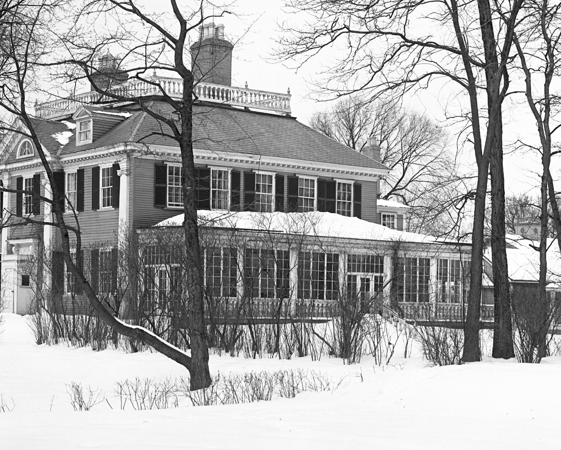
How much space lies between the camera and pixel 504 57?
63.7 ft

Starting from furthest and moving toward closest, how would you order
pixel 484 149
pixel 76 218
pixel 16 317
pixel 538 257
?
pixel 538 257 → pixel 16 317 → pixel 484 149 → pixel 76 218

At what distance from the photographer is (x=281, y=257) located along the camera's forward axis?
25.6 metres

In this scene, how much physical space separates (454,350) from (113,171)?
61.9 ft

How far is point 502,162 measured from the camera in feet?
63.8

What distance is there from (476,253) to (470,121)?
4036mm

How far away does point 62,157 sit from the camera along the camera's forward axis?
37829mm

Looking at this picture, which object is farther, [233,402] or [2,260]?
[2,260]

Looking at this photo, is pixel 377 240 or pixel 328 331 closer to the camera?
pixel 328 331

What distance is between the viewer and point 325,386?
16.4 meters

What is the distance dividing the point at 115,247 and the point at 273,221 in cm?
668

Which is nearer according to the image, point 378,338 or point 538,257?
point 378,338

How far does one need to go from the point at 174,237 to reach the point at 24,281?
1568cm

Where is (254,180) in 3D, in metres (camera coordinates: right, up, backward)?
(-0.99, 1.68, -38.25)

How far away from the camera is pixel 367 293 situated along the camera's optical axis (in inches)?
974

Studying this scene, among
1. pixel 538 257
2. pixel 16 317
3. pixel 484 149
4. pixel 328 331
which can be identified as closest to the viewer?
pixel 484 149

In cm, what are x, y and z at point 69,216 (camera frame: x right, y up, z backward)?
(-778, 31, -3705)

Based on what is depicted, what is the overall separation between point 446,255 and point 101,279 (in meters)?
17.4

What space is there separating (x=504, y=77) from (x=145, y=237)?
10459 millimetres

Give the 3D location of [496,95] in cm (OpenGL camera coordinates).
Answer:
(395, 238, -1876)

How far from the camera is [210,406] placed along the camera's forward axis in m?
12.9

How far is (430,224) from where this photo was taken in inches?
1616

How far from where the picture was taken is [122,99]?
51.0ft
